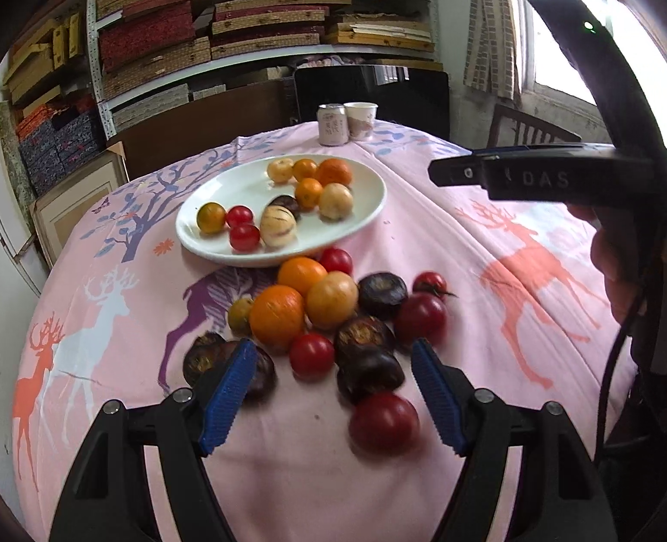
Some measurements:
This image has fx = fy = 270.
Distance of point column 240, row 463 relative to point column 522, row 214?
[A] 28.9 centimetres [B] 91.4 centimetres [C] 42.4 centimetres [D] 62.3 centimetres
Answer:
C
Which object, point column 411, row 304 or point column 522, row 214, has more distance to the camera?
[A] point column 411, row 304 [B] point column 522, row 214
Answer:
B
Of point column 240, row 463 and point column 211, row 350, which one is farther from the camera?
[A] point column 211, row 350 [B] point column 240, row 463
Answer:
A
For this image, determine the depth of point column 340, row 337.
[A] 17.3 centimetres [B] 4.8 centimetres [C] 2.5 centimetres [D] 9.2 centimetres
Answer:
A
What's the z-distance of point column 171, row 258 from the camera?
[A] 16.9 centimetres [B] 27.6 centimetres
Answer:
B
